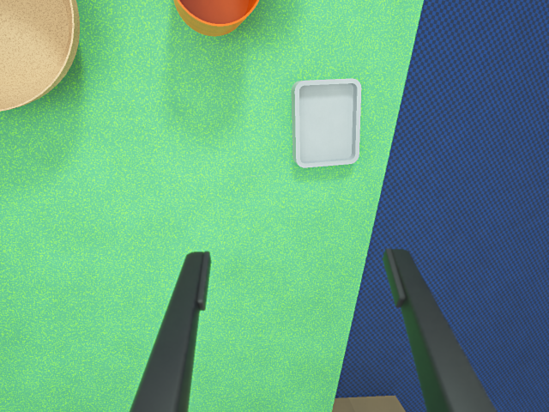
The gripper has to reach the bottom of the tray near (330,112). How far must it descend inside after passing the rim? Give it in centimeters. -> 1 centimeter.
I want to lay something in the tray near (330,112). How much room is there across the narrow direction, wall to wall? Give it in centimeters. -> 6 centimeters.
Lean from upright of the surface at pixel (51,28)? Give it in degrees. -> 90°.
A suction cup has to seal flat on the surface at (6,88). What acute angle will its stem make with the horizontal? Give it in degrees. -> 36°.
